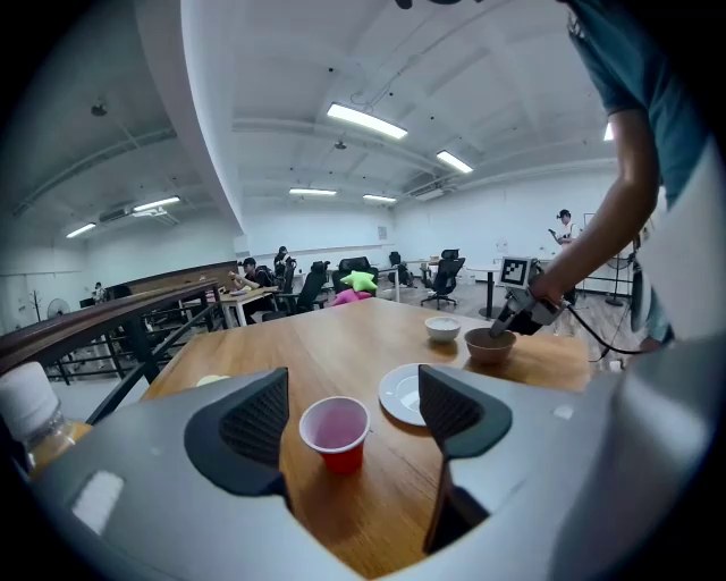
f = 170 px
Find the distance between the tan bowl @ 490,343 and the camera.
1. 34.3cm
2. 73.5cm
1
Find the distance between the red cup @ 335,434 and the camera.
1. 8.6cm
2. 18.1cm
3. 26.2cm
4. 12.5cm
2
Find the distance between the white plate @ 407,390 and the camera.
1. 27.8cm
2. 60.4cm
1
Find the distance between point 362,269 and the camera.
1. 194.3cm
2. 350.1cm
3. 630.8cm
1
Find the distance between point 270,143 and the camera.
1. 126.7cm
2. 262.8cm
2
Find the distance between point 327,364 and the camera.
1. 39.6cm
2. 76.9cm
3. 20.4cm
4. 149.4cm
1
